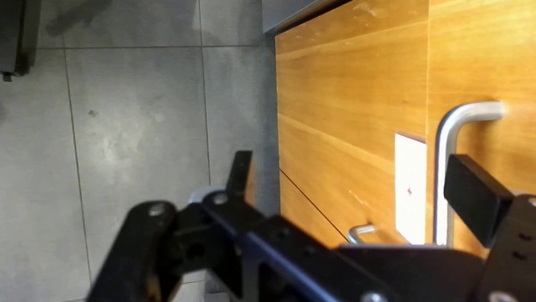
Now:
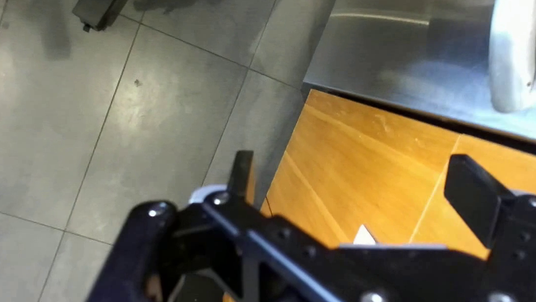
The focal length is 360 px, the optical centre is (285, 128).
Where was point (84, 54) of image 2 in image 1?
[21, 107]
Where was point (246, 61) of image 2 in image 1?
[196, 40]
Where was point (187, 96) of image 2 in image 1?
[151, 103]
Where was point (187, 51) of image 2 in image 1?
[128, 57]
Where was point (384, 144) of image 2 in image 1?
[380, 30]
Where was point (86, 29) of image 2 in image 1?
[6, 79]
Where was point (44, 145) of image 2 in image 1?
[28, 220]
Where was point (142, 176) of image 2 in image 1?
hidden
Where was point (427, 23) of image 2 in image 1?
out of view
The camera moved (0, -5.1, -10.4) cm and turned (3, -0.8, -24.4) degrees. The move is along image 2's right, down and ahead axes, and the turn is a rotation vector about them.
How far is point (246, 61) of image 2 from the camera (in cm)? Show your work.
Match in image 1: (196, 40)
Lens distortion: small
Corrected for the turn = (196, 40) rotated by (-3, 0.8, 24.4) degrees = (242, 32)
Disparity in y = 32 - 61 = -29 px
Pixels from centre = 32 - 128 = -96 px
Depth = (focal length * move down - pixels from centre * move ahead) / disparity = (360 * (-5.1) - (-96) * (-10.4)) / (-29) = (-1836 - 998.4) / (-29) = -2834.4 / (-29) = 97.7 cm
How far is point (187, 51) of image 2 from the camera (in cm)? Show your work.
Match in image 1: (128, 57)
Lens distortion: small
Corrected for the turn = (128, 57) rotated by (-3, 0.8, 24.4) degrees = (174, 20)
Disparity in y = 20 - 51 = -31 px
Pixels from centre = 20 - 128 = -108 px
Depth = (focal length * move down - pixels from centre * move ahead) / disparity = (360 * (-5.1) - (-108) * (-10.4)) / (-31) = (-1836 - 1123.2) / (-31) = -2959.2 / (-31) = 95.5 cm
